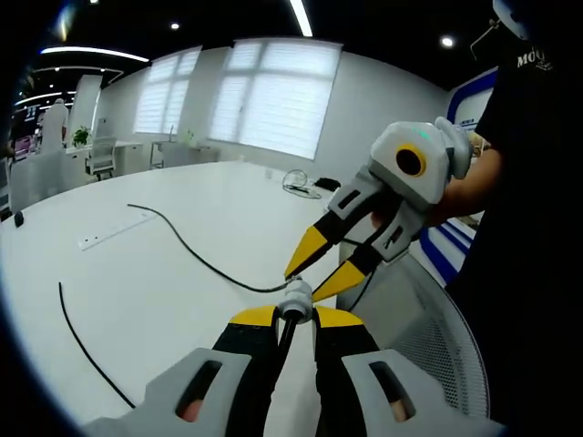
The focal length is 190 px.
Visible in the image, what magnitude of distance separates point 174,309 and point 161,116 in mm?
4222

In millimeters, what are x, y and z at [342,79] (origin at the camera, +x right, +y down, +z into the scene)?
(615, -1831, 1955)

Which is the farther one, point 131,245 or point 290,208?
point 290,208

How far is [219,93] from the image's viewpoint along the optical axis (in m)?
2.420

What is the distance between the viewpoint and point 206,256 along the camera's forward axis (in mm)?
418

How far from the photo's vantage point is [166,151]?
51.26 inches

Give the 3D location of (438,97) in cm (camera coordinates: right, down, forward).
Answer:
(189.9, -162.4, 160.6)

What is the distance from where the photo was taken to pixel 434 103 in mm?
1653

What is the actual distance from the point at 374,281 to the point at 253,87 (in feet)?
9.617

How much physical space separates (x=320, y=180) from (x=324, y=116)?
1102 millimetres

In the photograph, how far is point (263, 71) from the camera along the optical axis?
2.170 metres

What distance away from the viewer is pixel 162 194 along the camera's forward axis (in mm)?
689

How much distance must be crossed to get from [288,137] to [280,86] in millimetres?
787

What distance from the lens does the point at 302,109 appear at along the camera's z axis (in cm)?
223.3

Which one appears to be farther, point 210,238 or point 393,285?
point 210,238

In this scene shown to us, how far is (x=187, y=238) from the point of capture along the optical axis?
0.459 m

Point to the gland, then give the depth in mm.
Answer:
(296,293), 121 mm

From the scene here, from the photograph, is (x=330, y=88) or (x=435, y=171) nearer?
(x=435, y=171)
